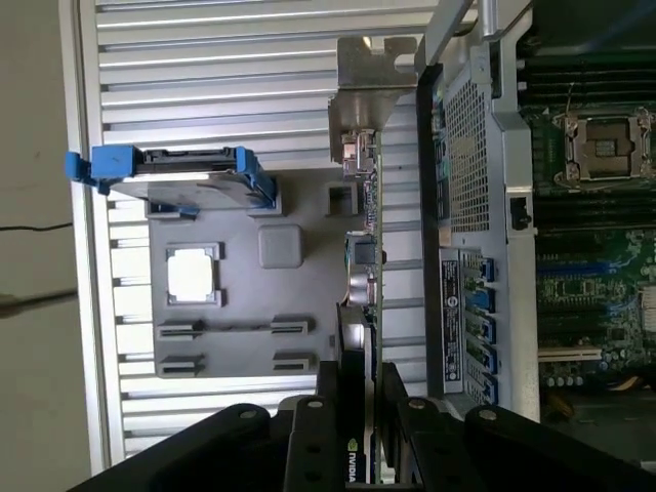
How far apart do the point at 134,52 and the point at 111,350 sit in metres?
0.306

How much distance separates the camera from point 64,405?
123.4 centimetres

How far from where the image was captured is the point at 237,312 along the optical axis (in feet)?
1.335

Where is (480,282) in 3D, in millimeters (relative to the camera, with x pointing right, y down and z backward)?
(106, 22, -283)

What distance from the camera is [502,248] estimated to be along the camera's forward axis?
249mm

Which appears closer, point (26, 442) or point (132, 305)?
point (132, 305)

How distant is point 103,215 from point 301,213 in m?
0.205

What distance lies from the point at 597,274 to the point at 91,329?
509 millimetres

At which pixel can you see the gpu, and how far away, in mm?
(361, 241), 170 mm

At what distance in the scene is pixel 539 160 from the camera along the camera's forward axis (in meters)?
0.383

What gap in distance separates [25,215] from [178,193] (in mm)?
1273

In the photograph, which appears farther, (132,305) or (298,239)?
(132,305)

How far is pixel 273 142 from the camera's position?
0.412m

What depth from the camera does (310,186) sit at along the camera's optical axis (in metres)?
0.406

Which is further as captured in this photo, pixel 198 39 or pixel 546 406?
pixel 198 39

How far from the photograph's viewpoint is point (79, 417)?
4.057ft

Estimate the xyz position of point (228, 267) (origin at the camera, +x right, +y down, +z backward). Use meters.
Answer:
(-0.101, 0.017, -0.406)

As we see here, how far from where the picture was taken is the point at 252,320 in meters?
0.407
